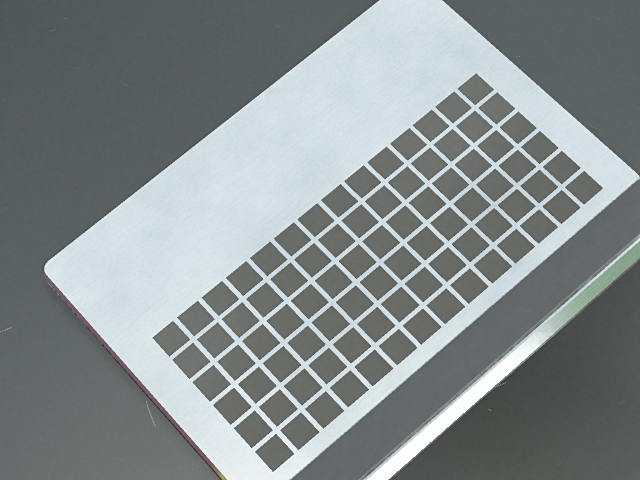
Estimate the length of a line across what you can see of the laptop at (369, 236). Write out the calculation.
Actual size ≈ 31.1 cm
Opposite edges: (166, 416), (541, 86)
Apparent size = √((541 - 166)² + (416 - 86)²) = 500 px
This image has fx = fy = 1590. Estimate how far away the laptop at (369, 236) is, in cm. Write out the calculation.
Depth = focal length × actual size / apparent size = 1590 × 31.1 / 500 = 98.9 cm
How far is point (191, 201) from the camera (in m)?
0.978
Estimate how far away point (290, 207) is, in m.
0.971
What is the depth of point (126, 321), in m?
0.947
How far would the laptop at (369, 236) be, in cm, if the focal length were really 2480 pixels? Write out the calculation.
Depth = focal length × actual size / apparent size = 2480 × 31.1 / 500 = 154.3 cm
